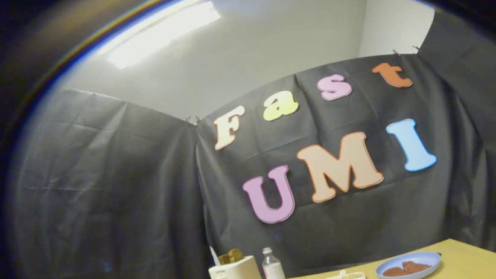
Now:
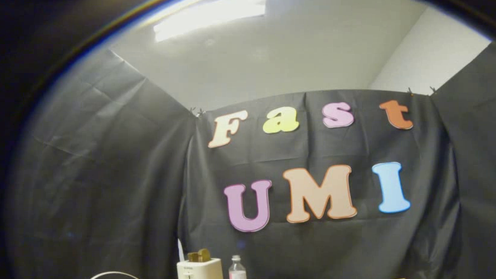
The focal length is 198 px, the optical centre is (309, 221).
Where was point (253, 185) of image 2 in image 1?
[270, 174]
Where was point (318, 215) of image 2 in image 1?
[344, 189]
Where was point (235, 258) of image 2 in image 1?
[266, 250]
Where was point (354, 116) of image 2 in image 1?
[351, 84]
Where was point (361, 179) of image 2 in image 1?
[378, 142]
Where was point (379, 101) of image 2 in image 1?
[370, 66]
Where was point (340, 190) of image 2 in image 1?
[360, 158]
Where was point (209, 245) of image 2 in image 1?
[241, 244]
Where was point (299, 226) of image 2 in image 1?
[327, 204]
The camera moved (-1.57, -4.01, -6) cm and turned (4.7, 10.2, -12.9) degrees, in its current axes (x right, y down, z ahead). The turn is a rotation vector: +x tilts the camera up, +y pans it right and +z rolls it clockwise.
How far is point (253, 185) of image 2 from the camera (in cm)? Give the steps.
In image 1: (270, 174)
Lens distortion: too large to triangulate
Depth by eye ≈ 107.2 cm
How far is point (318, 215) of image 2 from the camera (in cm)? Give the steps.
In image 1: (344, 189)
Lens distortion: small
Without the rotation = (344, 189) rotated by (-4.7, -10.2, 12.9) degrees = (313, 210)
Disparity in x = 313 - 318 = -5 px, too small to triangulate
Depth by eye ≈ 101.1 cm
